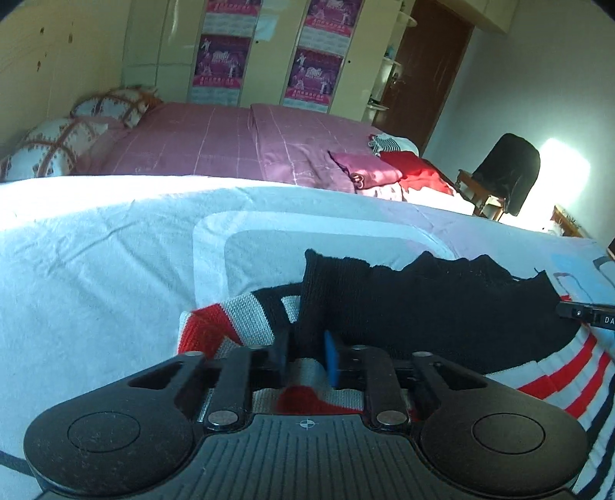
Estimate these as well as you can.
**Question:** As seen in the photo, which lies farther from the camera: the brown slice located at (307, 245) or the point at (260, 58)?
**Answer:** Not in the image

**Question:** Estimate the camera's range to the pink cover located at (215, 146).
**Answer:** 106 centimeters

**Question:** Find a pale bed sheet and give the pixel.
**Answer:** (96, 250)

